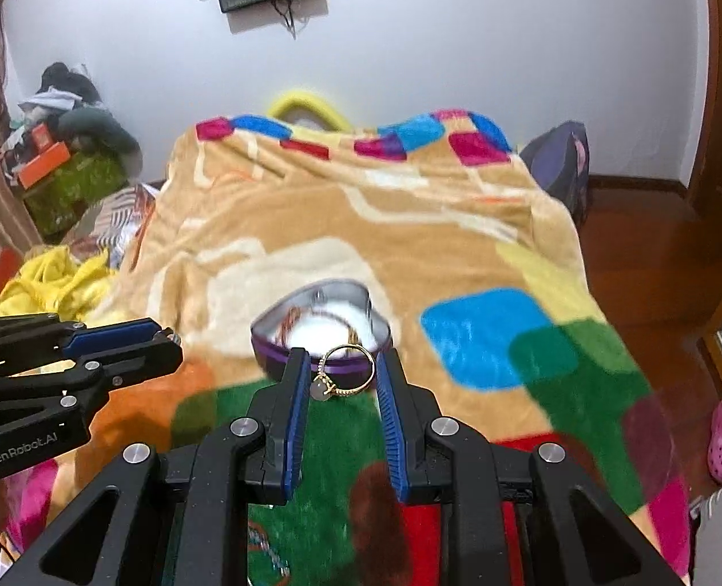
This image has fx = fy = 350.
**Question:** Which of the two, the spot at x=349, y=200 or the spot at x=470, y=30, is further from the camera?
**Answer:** spot at x=470, y=30

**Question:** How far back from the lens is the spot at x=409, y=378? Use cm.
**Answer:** 24.6

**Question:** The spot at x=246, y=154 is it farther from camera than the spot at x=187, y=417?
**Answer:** Yes.

